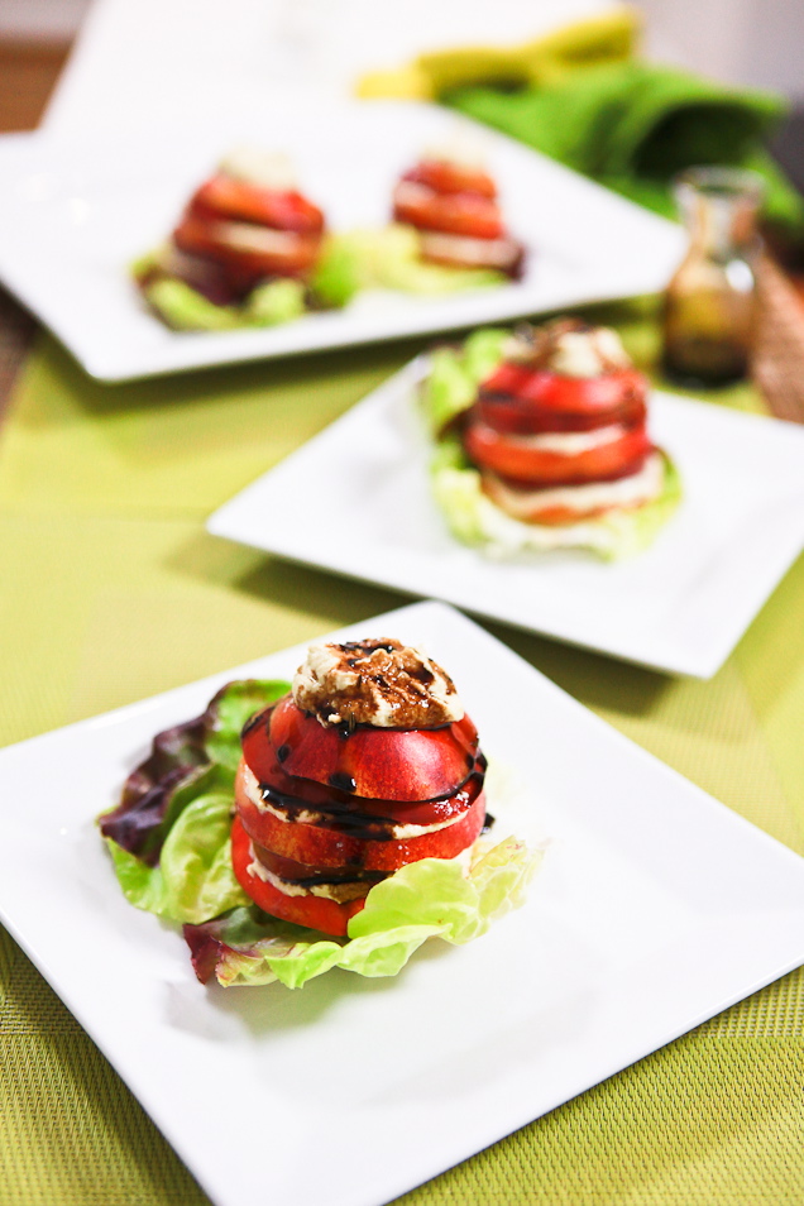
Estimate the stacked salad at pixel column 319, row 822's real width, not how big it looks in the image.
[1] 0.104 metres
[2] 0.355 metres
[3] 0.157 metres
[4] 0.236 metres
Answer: [1] 0.104 metres
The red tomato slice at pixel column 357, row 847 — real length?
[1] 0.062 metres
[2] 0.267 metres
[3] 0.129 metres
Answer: [1] 0.062 metres
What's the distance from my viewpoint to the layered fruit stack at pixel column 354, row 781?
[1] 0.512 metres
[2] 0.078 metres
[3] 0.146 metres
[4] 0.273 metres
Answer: [1] 0.512 metres
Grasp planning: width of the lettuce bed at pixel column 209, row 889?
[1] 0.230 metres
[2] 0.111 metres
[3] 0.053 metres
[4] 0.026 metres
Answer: [2] 0.111 metres
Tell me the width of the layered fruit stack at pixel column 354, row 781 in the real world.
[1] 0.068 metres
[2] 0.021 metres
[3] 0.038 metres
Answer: [1] 0.068 metres
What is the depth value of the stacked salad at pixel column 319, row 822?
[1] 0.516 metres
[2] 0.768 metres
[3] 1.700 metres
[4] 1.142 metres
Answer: [1] 0.516 metres
